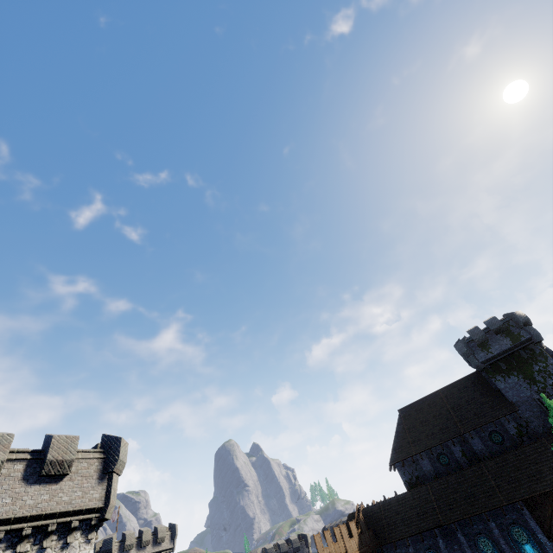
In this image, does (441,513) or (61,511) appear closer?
(61,511)

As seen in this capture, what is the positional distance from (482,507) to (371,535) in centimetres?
1114

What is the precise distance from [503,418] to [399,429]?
38.2 feet

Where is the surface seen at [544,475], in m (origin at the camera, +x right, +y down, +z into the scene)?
(23.44, 17.40, 24.16)

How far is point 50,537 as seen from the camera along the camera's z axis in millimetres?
13375

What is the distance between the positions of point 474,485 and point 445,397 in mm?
9749

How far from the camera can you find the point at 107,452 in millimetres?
16891

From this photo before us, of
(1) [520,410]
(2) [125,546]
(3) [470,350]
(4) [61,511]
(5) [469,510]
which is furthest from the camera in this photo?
(2) [125,546]

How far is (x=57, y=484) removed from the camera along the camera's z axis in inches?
569

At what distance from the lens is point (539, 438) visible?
27203 mm

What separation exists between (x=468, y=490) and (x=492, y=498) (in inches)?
78.4

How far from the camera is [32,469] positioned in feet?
46.2

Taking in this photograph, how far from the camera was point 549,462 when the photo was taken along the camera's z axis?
24.6 m

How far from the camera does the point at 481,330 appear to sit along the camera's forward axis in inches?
1298

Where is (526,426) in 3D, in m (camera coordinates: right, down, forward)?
(25.43, 15.24, 28.11)

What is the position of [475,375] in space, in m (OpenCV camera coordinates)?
(24.90, 12.37, 34.56)

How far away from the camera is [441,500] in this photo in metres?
27.9

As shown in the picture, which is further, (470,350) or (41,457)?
(470,350)

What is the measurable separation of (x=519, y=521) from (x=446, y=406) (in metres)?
11.5

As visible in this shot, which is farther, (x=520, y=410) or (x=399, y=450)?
(x=399, y=450)

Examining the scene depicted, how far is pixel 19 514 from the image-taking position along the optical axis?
42.1ft

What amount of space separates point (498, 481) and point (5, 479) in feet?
123

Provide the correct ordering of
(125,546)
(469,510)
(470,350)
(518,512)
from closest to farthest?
(518,512), (469,510), (470,350), (125,546)
